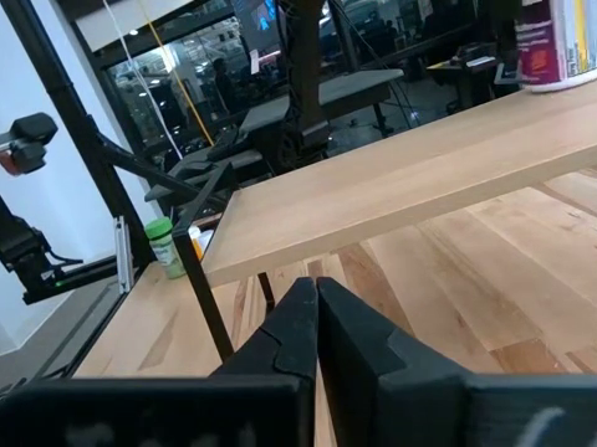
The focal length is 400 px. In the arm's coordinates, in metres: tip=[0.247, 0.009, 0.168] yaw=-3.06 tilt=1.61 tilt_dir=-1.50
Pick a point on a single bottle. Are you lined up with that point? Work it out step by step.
Single bottle: pixel (560, 45)
Where the gripper would land if it went straight down: below the image
Gap right in the image ≈ 0.228 m
Gap up in the image ≈ 0.253 m
Image right, in the arm's axes = (cos(yaw), sin(yaw)) = (cos(-3.06), sin(-3.06)) = (-0.997, -0.082)
Image up, in the arm's axes = (-sin(yaw), cos(yaw)) = (0.082, -0.997)
Move = gap right × image right + gap up × image up = 0.228 × (-0.997, -0.082) + 0.253 × (0.082, -0.997) = (-0.207, -0.271) m
Goal = tip + move = (0.247, 0.009) + (-0.207, -0.271) = (0.040, -0.262) m
Distance to move = √((-0.207)² + (-0.271)²) = 0.341 m
Lined up (within 0.02 m)? 0.341 ≥ 0.02, so no
